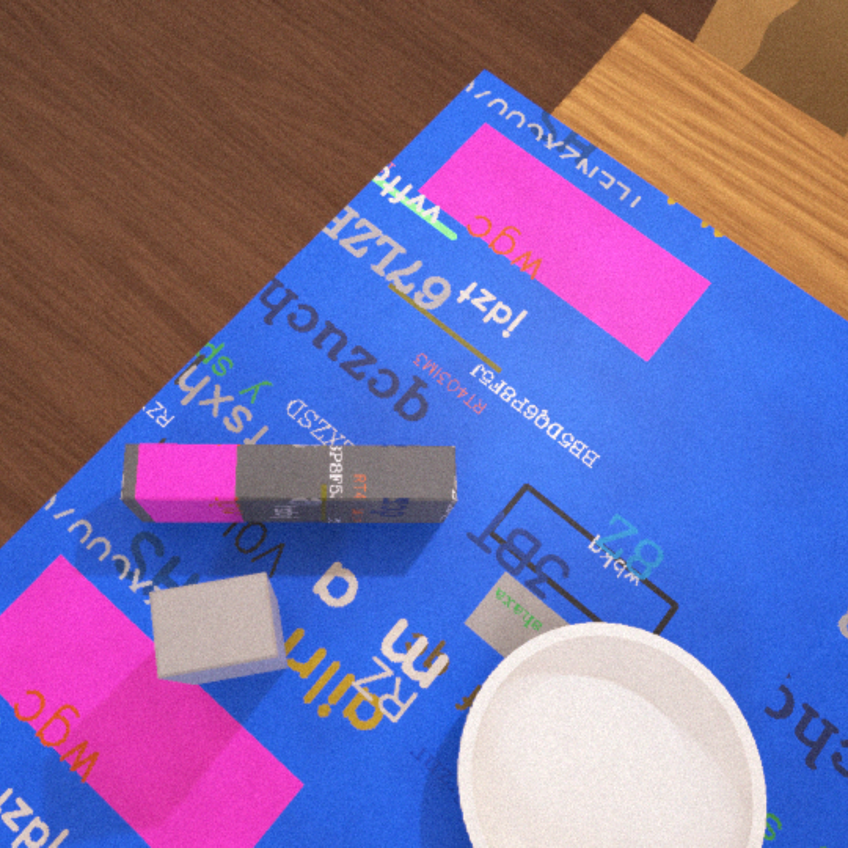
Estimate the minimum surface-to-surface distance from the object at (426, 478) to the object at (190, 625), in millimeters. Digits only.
28
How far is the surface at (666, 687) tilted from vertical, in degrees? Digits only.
42
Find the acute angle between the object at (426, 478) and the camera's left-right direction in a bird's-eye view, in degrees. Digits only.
2
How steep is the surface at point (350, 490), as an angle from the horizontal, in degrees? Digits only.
3
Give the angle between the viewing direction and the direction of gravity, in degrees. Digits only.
20
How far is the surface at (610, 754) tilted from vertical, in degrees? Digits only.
90
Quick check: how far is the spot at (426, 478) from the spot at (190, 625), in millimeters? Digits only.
92
